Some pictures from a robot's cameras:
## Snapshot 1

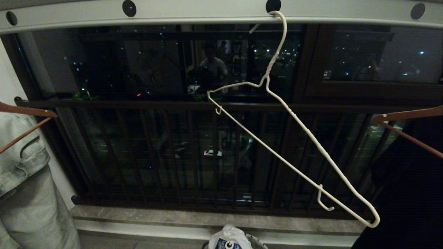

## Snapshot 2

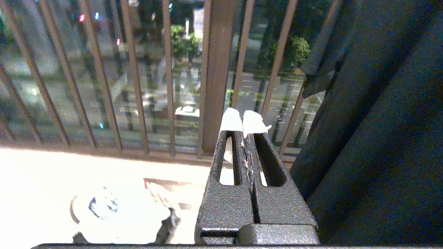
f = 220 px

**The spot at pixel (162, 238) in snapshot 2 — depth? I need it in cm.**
roughly 75cm

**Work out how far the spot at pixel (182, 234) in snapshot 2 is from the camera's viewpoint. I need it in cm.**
roughly 75cm

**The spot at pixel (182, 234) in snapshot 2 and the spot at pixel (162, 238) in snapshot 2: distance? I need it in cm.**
roughly 7cm

